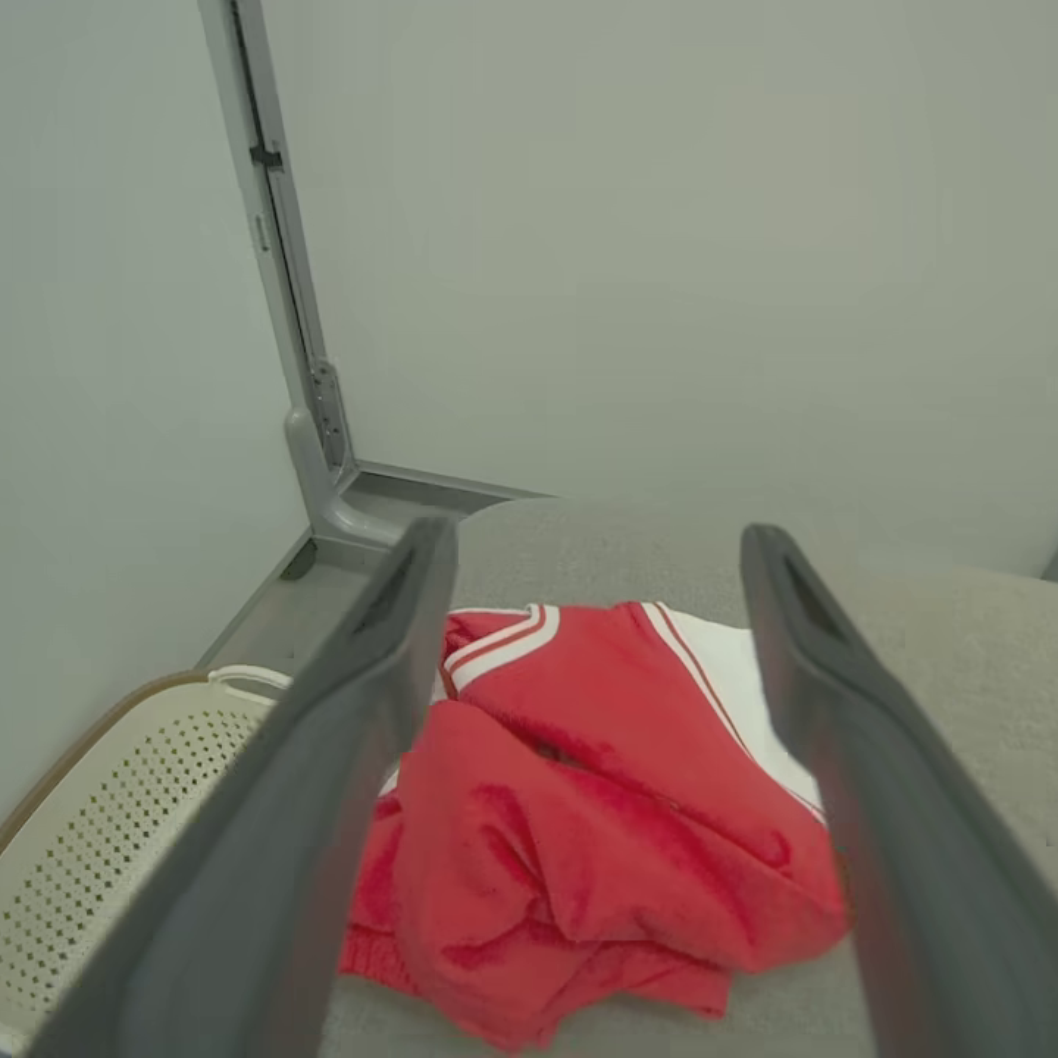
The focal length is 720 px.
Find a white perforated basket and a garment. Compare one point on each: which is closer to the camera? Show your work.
White perforated basket: at (50, 883), depth ≈ 52.8 cm
Garment: at (598, 861), depth ≈ 24.7 cm
Compare the depths: 24.7 < 52.8
Closer: garment
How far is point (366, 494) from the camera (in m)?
1.075
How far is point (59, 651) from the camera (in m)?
0.578
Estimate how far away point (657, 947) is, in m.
0.270
